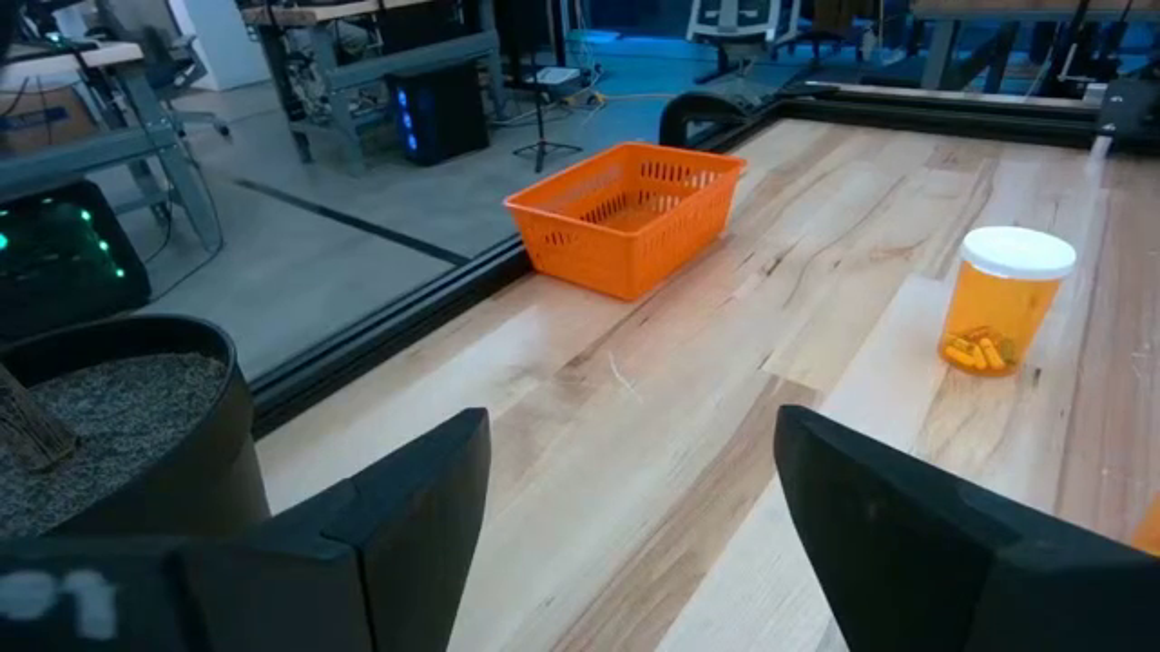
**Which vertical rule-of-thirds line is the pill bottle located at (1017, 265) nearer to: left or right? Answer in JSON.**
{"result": "right"}

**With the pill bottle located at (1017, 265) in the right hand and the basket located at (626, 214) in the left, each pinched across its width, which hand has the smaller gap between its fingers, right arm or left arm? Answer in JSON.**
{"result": "right arm"}

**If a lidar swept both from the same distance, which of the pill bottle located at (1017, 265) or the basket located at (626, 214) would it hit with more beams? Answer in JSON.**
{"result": "the basket"}

